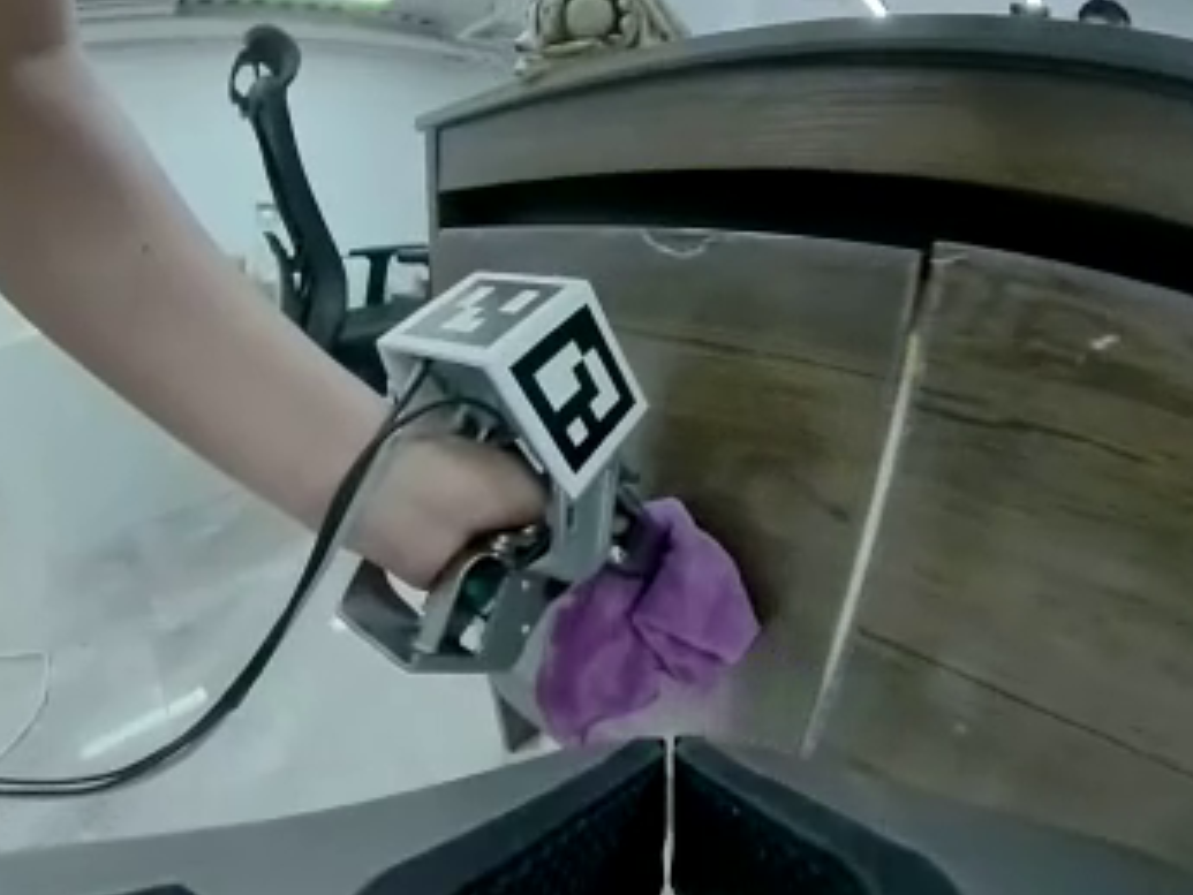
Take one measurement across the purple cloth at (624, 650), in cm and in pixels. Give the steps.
True span ≈ 15.0 cm
Endpoints: (548, 727), (724, 551)
Apparent span = √((724 − 548)² + (727 − 551)²) = 249 px
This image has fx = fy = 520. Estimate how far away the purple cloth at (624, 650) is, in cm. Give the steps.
Distance = focal length × true span ÷ apparent span = 520 × 15.0 ÷ 249 = 31.3 cm
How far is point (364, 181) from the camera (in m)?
3.92
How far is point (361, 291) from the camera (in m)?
1.46
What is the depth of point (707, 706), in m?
0.37
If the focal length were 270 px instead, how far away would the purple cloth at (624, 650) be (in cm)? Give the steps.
Distance = focal length × true span ÷ apparent span = 270 × 15.0 ÷ 249 = 16.3 cm
